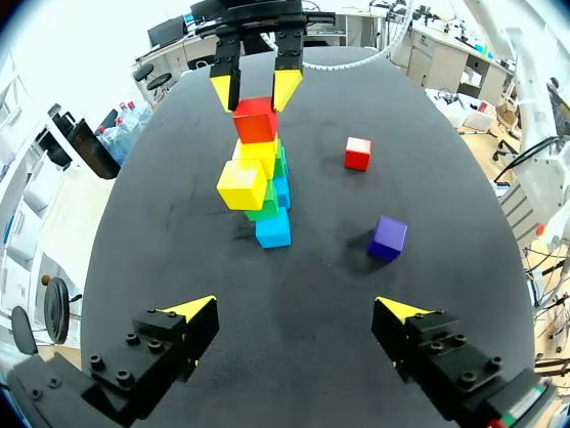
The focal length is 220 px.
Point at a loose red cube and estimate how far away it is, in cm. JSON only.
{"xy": [358, 153], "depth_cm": 24.4}
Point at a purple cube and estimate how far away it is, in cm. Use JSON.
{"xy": [388, 236], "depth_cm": 18.9}
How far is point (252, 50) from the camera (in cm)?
181.8
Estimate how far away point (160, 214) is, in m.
0.266
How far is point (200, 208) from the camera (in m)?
0.263
